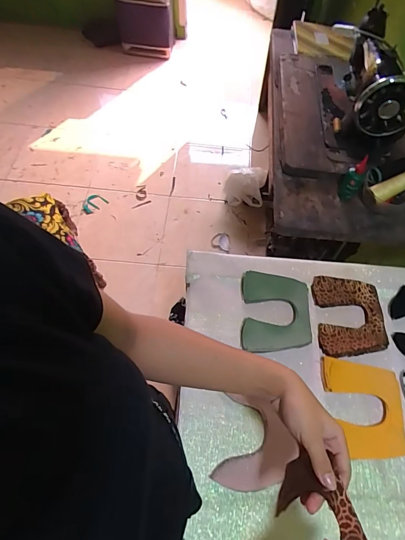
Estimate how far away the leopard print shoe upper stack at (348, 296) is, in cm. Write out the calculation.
Opposite edges: (349, 279), (349, 357)
True span ≈ 14.9 cm
Span in the image = 357 − 279 = 78 px
Focal length ≈ 350 px
Distance = focal length × true span ÷ span in the image = 350 × 14.9 ÷ 78 = 66.9 cm
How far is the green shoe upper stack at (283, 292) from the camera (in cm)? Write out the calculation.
Opposite edges: (275, 274), (275, 351)
True span ≈ 14.4 cm
Span in the image = 351 − 274 = 77 px
Distance = focal length × true span ÷ span in the image = 350 × 14.4 ÷ 77 = 65.5 cm
